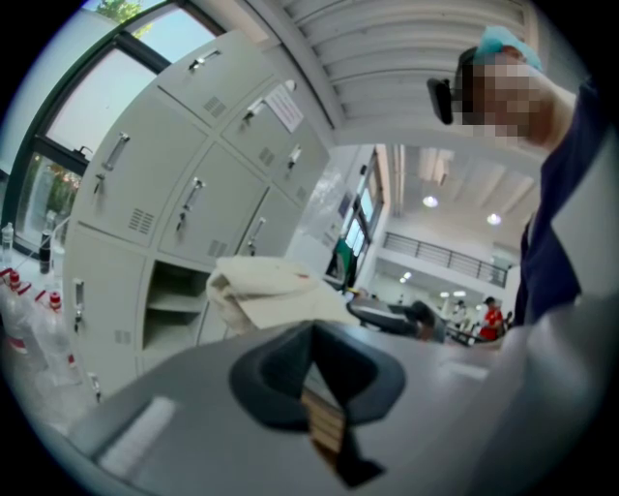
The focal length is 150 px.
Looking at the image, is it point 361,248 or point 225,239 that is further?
point 361,248

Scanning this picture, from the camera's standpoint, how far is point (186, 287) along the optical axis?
2.074 ft

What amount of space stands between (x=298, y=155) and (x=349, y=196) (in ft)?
5.678

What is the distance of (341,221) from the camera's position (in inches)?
89.43

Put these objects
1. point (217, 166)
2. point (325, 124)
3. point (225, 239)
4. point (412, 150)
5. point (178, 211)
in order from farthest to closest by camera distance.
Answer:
1. point (412, 150)
2. point (325, 124)
3. point (225, 239)
4. point (217, 166)
5. point (178, 211)

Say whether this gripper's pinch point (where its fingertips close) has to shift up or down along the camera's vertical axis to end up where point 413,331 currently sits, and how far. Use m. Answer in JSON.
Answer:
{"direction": "down", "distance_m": 0.065}

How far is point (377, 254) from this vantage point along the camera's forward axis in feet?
18.727

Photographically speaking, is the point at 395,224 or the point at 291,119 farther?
the point at 395,224

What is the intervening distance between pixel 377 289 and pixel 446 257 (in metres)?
3.056

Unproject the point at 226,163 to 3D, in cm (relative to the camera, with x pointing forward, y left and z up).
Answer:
(44.7, 30.6, 30.9)

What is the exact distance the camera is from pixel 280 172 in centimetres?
64.9

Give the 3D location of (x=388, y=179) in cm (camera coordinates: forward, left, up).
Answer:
(420.2, -256.3, 222.7)

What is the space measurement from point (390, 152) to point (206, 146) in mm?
4667

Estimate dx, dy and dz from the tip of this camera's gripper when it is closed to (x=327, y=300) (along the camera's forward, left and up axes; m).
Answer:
(0.081, -0.015, -0.019)

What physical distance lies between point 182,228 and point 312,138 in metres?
0.796

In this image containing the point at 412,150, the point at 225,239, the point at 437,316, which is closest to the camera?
the point at 437,316

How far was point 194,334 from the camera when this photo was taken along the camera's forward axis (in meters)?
0.563

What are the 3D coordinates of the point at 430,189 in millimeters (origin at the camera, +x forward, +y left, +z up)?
(4072, -4255, 2049)

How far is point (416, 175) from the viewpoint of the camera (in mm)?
3953

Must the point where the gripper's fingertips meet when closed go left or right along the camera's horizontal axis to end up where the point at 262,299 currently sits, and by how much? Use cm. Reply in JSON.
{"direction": "left", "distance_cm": 6.5}

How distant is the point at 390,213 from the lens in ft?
19.207

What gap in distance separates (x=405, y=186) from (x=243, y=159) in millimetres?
5865

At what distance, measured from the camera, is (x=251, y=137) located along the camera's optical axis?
1.574ft

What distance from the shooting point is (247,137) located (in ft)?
1.525

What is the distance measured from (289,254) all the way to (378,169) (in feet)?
15.213

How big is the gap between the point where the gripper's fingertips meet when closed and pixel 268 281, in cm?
8.5

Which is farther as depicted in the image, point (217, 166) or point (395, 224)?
point (395, 224)
